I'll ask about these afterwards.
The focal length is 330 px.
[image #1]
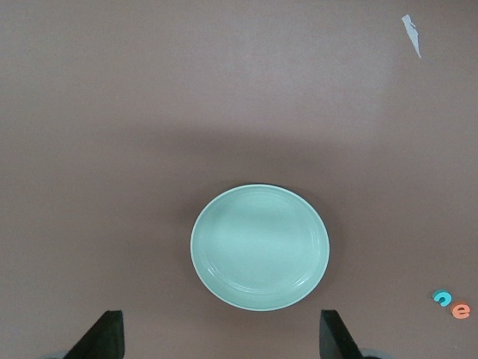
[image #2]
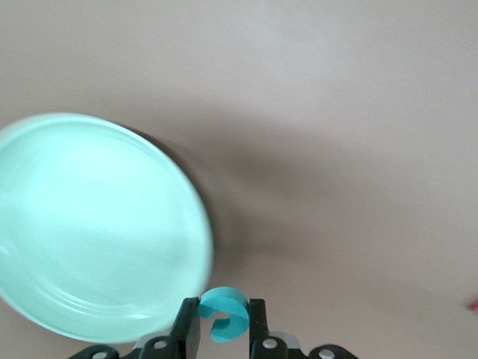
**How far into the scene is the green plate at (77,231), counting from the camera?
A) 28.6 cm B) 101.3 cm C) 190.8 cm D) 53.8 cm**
A

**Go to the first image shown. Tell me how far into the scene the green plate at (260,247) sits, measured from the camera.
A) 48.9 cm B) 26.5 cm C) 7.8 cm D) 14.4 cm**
A

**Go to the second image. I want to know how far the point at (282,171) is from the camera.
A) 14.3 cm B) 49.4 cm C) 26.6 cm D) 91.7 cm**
C

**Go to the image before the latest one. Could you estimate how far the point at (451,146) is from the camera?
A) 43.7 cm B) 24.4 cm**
A

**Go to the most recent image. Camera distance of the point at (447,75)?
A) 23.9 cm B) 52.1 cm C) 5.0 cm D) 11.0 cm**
A

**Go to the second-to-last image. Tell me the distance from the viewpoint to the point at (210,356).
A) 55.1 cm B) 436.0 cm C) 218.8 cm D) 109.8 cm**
A

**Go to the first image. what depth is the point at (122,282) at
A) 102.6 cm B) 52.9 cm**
B

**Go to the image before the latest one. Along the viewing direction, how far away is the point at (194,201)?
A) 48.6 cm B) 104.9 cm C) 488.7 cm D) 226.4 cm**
A

